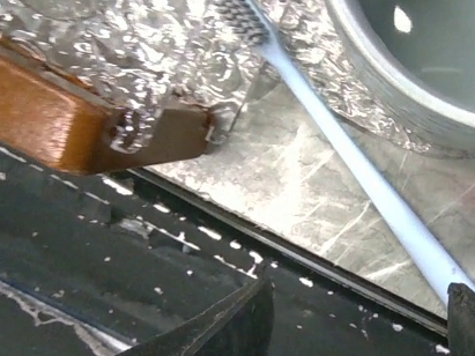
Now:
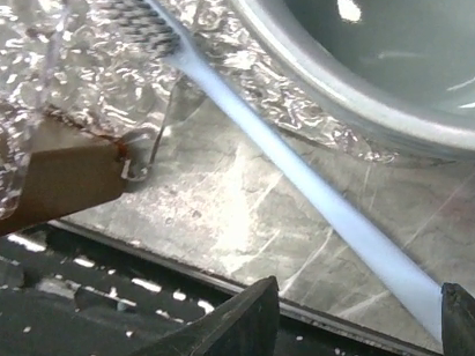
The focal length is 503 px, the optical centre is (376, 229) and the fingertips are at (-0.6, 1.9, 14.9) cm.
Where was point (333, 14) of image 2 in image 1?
[389, 24]
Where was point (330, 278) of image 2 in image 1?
[362, 244]
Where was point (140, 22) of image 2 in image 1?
[242, 18]
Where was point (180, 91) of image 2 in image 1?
[259, 76]
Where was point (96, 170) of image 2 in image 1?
[187, 131]
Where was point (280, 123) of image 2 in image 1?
[337, 110]
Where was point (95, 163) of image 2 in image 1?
[188, 125]
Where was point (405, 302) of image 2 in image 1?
[423, 272]
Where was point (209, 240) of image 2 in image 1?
[266, 201]
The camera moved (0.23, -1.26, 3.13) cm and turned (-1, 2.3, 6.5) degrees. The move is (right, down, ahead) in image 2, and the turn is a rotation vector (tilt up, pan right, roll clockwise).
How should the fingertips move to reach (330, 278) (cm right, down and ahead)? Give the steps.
In image 1: (362, 244)
Lens distortion: small
With the camera's turn undone = (362, 244) rotated by (1, -2.3, -6.5) degrees = (343, 238)
Disparity in y = 238 - 278 = -40 px
Pixels from centre = 238 - 229 = 9 px
Depth = (focal length * move down - pixels from centre * move ahead) / disparity = (503 * (-1.26) - 9 * 3.13) / (-40) = (-633.78 - 28.17) / (-40) = -661.95 / (-40) = 16.5 cm
Right of the camera = (x - centre x) * depth / focal length = (330 - 376) * 16.5 / 503 = -1.5 cm
Down from the camera = (y - centre y) * depth / focal length = (278 - 229) * 16.5 / 503 = 1.6 cm
Offset = (right, down, depth) - fingertips = (-1.5, 1.6, 16.5) - (-0.6, 1.9, 14.9) = (-0.9, -0.3, 1.6) cm
Between the fingers? maybe
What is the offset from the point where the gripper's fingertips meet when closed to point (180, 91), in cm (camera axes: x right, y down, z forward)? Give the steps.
In image 1: (259, 76)
Lens distortion: small
With the camera's turn undone = (259, 76) rotated by (1, -2.3, -6.5) degrees = (219, 80)
Disparity in x = 219 - 180 = 39 px
Pixels from centre = 219 - 376 = -157 px
Depth = (focal length * move right - pixels from centre * move ahead) / disparity = (503 * 0.23 - (-157) * 3.13) / 39 = (115.69 - (-491.41)) / 39 = 607.1 / 39 = 15.6 cm
Right of the camera = (x - centre x) * depth / focal length = (180 - 376) * 15.6 / 503 = -6.1 cm
Down from the camera = (y - centre y) * depth / focal length = (91 - 229) * 15.6 / 503 = -4.3 cm
Offset = (right, down, depth) - fingertips = (-6.1, -4.3, 15.6) - (-0.6, 1.9, 14.9) = (-5.5, -6.2, 0.7) cm
Between the fingers? no
